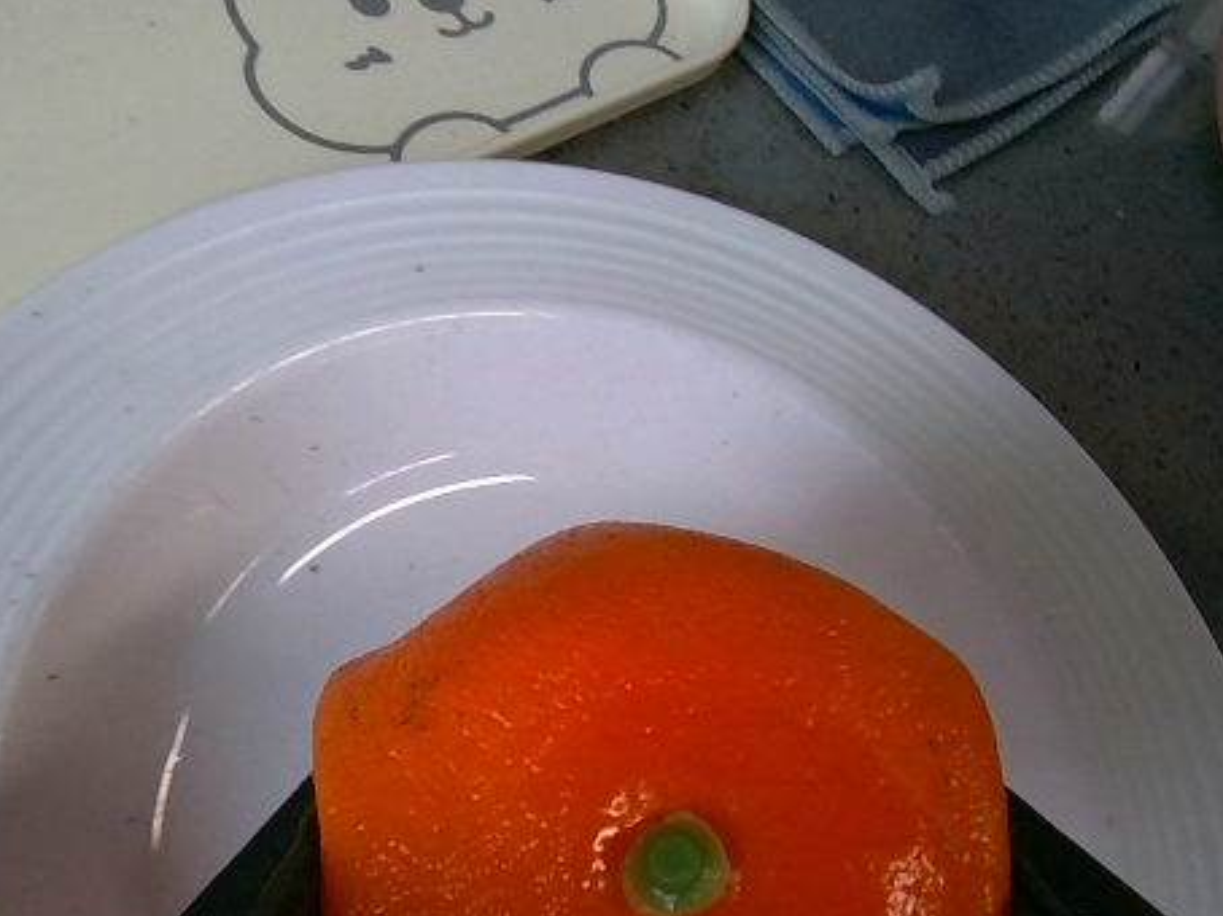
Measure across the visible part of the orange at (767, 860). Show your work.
Physical size ≈ 5.2 cm
Edge pixels: (324, 860), (1006, 860)
Apparent size = 1006 - 324 = 682 px
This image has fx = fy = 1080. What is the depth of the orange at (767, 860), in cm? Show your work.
Distance = focal length * physical size / apparent size = 1080 * 5.2 / 682 = 8.2 cm
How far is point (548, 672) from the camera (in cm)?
8.2
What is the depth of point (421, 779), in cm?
8.0
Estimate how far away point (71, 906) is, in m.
0.134
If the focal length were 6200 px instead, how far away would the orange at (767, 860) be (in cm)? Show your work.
Distance = focal length * physical size / apparent size = 6200 * 5.2 / 682 = 47.3 cm
